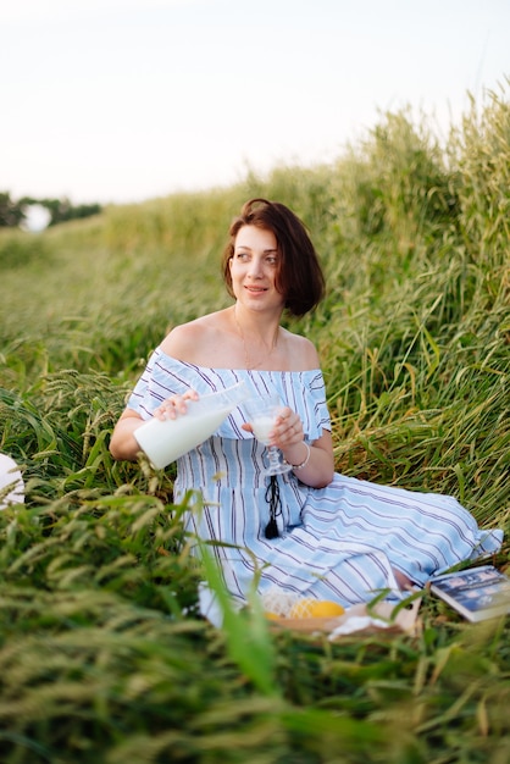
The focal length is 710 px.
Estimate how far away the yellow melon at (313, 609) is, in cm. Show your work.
Opposite edges: (289, 610), (344, 609)
Real span ≈ 13.1 cm
Span in pixels = √((344 - 289)² + (610 - 609)²) = 55 px
Distance from the camera = focal length × real span / span in pixels = 710 × 13.1 / 55 = 169.1 cm
